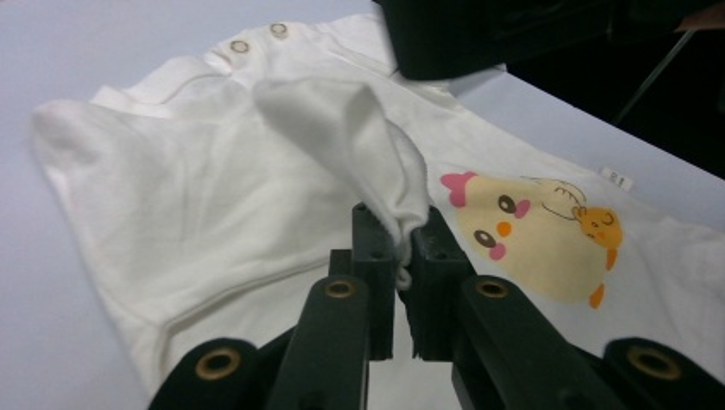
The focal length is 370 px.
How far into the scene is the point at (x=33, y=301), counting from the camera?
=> 15.4 cm
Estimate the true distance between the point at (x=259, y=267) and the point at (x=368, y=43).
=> 21.3 cm
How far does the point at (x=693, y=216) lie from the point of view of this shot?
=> 26.3 cm
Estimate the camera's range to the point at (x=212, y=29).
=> 29.4 cm
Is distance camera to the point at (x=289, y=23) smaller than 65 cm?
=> yes
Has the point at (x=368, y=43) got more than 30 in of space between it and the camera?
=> no
